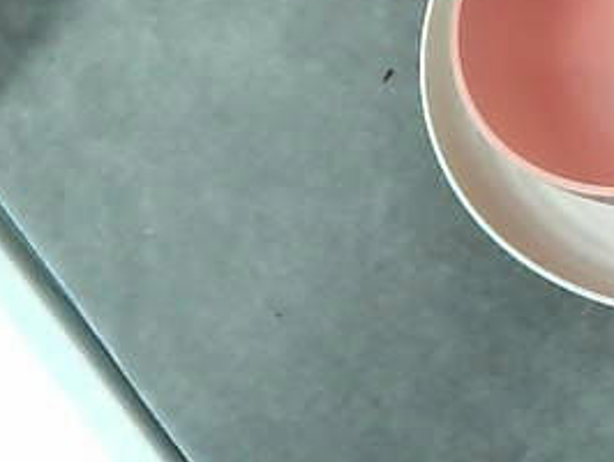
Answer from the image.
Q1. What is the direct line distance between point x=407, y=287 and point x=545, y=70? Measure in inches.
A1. Approximately 3.4 in

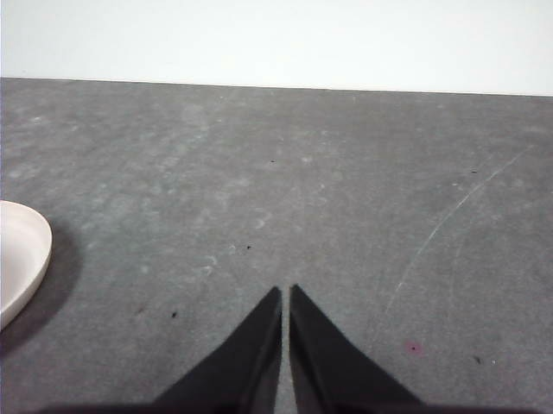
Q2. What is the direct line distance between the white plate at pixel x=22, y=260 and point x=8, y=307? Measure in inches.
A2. Approximately 2.6 in

